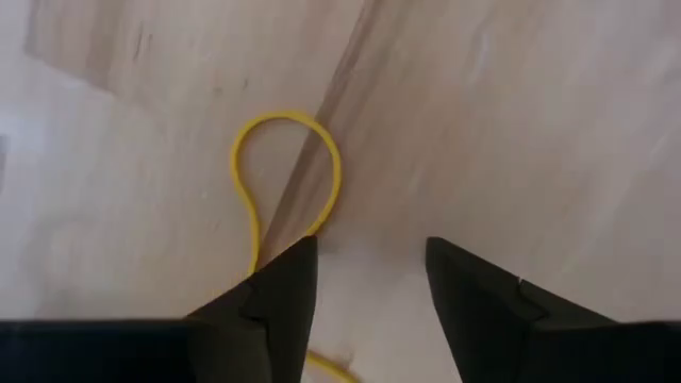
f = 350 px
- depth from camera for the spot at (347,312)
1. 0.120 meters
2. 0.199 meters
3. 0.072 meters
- 1.
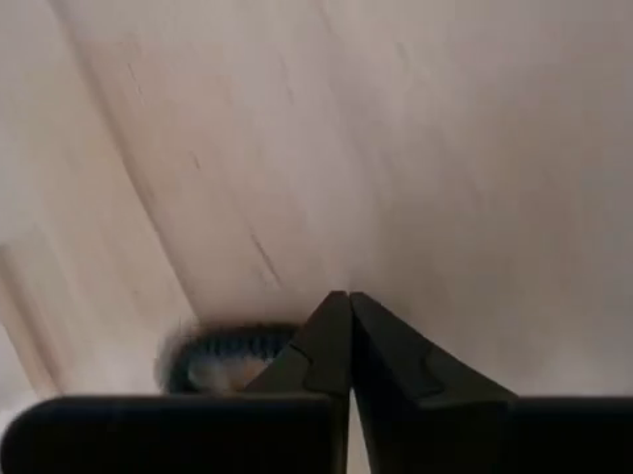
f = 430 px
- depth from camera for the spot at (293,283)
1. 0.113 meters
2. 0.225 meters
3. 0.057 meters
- 1.
